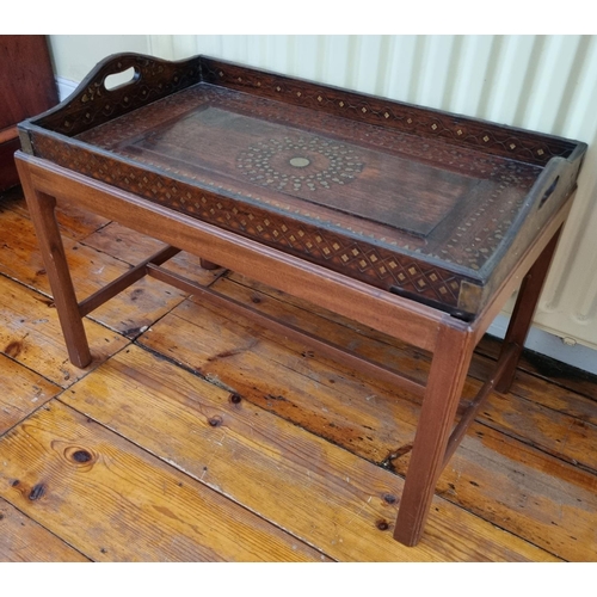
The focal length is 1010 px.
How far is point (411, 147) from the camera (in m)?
1.494
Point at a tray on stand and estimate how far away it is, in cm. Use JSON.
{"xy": [313, 211], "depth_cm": 134.8}
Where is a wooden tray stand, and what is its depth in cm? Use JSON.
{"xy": [302, 285], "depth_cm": 127.3}
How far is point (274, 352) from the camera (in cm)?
172.4
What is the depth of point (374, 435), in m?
1.578
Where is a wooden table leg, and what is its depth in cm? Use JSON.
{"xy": [432, 430], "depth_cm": 126.7}
